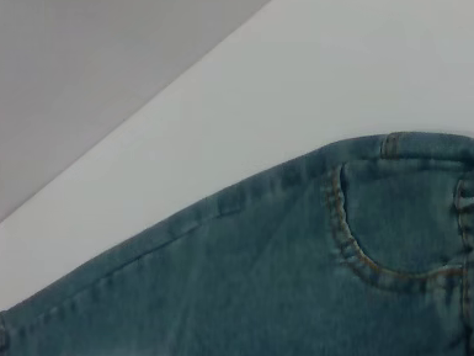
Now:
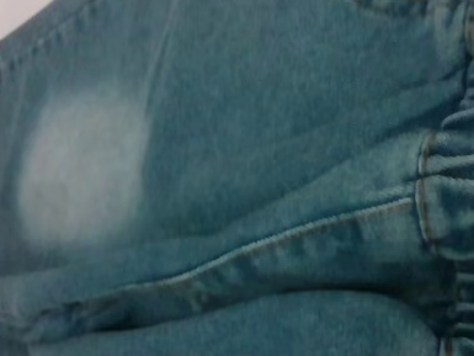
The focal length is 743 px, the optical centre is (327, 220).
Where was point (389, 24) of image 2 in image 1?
[395, 299]
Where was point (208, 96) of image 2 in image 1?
out of view
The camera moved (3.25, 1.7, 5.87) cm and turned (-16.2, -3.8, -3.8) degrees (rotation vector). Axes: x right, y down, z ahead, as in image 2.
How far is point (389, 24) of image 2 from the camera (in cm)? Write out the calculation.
Match in image 1: (395, 299)
Lens distortion: small
Without the rotation = (395, 299) rotated by (16.2, 3.8, 3.8) degrees = (448, 93)
Parallax in y = 93 - 24 = 69 px
Pixels from centre = 93 - 220 = -127 px
Depth = (focal length * move down - pixels from centre * move ahead) / parallax = (743 * 1.7 - (-127) * 5.87) / 69 = (1263.1 - (-745.49)) / 69 = 2008.59 / 69 = 29.1 cm
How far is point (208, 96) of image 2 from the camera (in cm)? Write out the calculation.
Match in image 1: out of view, so can't triangulate
Estimated depth ~ 37.5 cm
